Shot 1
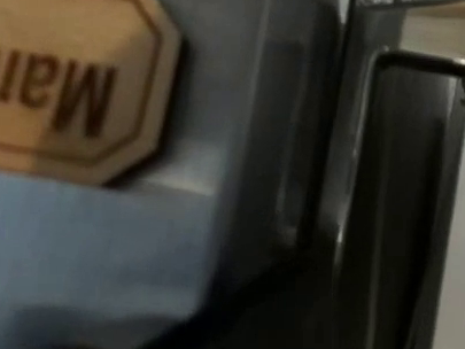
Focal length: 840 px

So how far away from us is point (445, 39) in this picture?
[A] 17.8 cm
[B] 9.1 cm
A
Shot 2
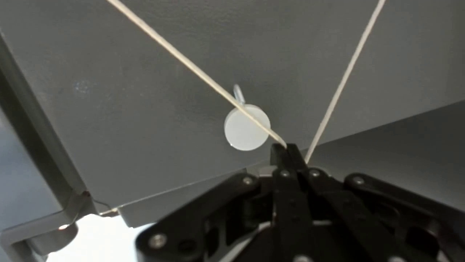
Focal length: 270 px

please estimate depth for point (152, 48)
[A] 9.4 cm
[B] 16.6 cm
B
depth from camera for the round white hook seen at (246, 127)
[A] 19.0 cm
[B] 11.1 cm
A
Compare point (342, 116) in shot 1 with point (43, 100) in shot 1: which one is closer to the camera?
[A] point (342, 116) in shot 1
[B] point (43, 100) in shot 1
B
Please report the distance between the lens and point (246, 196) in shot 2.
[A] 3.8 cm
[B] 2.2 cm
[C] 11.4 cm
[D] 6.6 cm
C
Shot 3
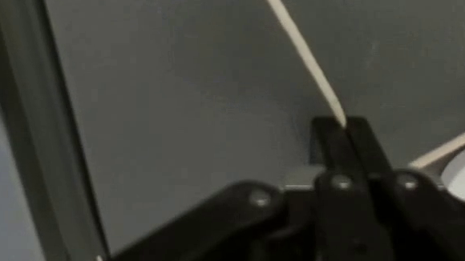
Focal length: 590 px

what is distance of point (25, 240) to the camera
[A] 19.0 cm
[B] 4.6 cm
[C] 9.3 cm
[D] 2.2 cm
A
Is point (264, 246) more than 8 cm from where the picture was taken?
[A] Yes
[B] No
A
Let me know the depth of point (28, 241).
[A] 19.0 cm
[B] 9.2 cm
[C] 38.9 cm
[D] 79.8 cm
A
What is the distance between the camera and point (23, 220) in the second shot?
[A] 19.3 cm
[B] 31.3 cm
A
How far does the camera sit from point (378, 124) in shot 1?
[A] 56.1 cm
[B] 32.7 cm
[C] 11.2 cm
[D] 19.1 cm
D
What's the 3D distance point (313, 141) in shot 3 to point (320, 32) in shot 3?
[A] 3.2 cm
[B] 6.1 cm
A
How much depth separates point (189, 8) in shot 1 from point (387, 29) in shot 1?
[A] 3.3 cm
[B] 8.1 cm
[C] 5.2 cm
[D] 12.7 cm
C
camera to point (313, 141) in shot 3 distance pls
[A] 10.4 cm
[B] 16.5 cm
B
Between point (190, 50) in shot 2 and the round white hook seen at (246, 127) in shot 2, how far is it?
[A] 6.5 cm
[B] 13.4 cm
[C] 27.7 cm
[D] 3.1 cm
A
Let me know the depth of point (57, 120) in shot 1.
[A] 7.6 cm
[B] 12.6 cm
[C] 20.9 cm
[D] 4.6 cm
B
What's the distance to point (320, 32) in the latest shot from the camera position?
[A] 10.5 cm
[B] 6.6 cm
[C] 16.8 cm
C
